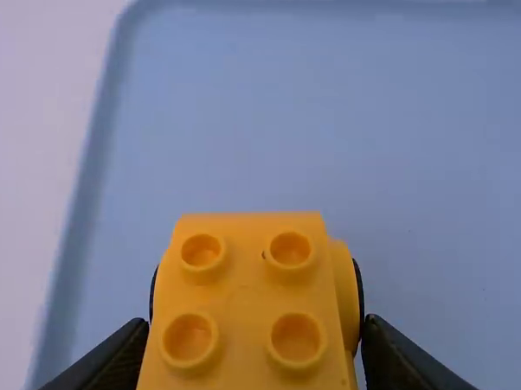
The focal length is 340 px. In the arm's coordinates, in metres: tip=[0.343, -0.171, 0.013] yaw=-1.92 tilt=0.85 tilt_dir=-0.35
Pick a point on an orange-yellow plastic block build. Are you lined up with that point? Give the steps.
Orange-yellow plastic block build: pixel (244, 290)
Where the gripper would land if lowered vertically: (254, 335)
Error right in the picture ≈ -0.002 m
Error up in the picture ≈ 0.008 m
Picture right, in the arm's axes = (cos(yaw), sin(yaw)) = (cos(-1.92), sin(-1.92)) = (-0.342, -0.940)
Picture up, in the arm's axes = (-sin(yaw), cos(yaw)) = (0.940, -0.342)
Move = error right × picture right + error up × picture up = -0.002 × (-0.342, -0.940) + 0.008 × (0.940, -0.342) = (0.008, -0.001) m
Goal = tip + move = (0.343, -0.171) + (0.008, -0.001) = (0.351, -0.172) m
Distance to move = √(0.008² + (-0.001)²) = 0.008 m
Lined up (within 0.02 m)? 0.008 < 0.02, so yes
